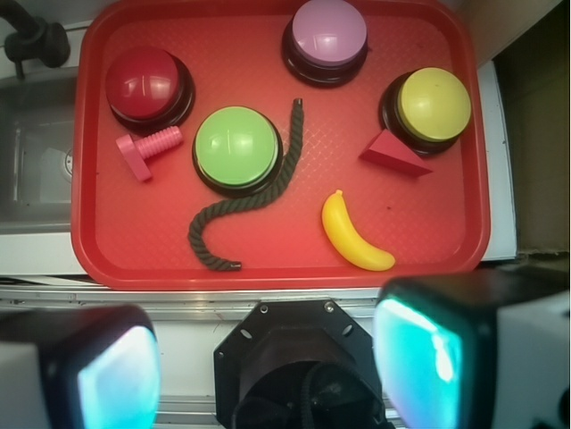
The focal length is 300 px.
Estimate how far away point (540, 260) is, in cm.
28.5
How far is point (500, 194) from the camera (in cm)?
30.2
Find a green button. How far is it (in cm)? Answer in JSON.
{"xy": [236, 138], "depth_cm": 26.1}
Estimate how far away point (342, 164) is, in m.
0.30
